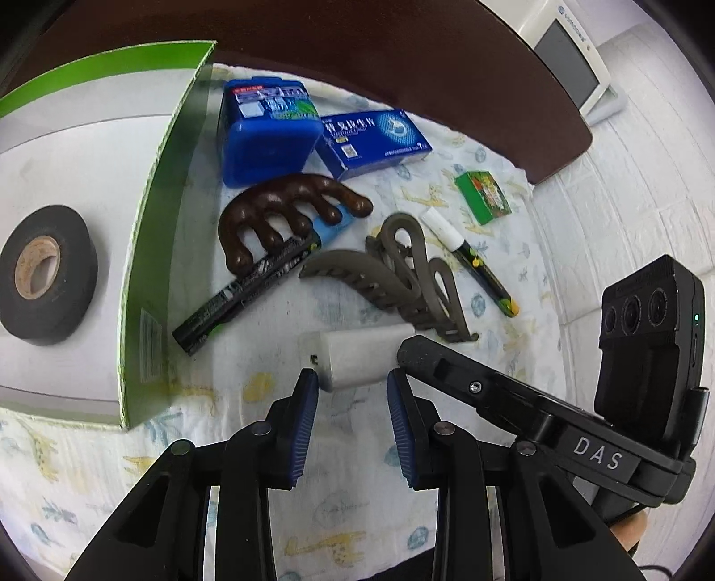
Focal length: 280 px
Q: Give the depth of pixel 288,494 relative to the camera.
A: 12.3 cm.
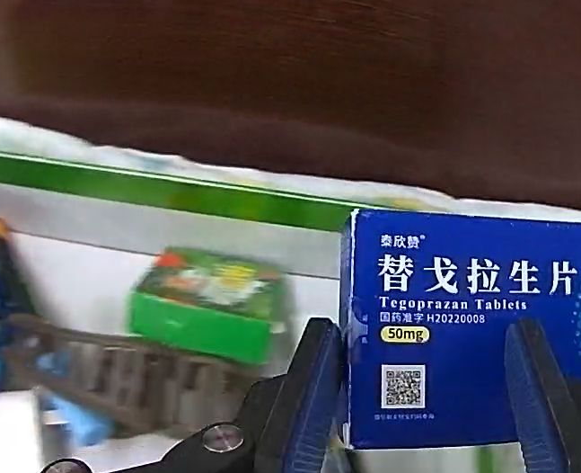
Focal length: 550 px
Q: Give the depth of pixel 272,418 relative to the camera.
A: 9.0 cm.
